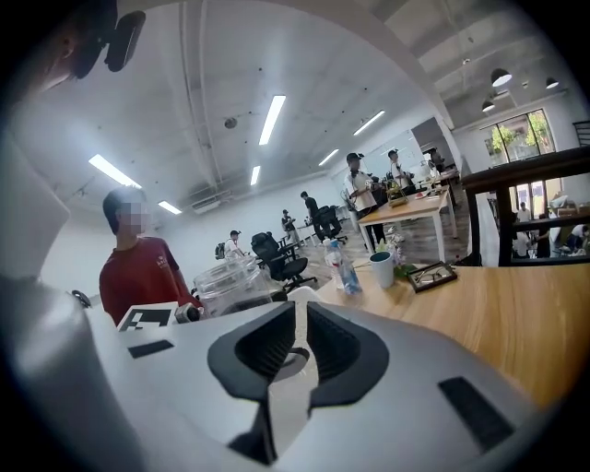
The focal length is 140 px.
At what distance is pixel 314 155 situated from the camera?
17.686 feet

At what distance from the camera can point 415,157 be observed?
3.136 metres

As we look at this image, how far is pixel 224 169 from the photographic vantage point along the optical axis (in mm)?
3882

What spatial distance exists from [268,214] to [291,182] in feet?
5.049

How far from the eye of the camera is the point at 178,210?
3332 millimetres

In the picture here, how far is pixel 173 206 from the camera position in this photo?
3.003 metres

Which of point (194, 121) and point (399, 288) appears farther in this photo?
point (194, 121)

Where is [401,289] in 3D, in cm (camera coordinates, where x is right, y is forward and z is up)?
(35.3, 40.0, -19.0)

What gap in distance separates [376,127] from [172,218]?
8.063 m

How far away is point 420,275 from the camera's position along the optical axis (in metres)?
0.386

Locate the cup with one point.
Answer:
(230, 281)

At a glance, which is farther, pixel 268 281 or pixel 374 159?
pixel 374 159

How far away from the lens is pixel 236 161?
3.849 meters

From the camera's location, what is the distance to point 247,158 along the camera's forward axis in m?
3.941

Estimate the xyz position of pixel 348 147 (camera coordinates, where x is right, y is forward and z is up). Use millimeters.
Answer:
(1967, 4815, 3436)

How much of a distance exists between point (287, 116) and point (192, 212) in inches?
182.70

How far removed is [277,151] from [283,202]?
72.35 inches

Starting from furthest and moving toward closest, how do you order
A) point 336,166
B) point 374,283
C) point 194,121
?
point 336,166 > point 194,121 > point 374,283
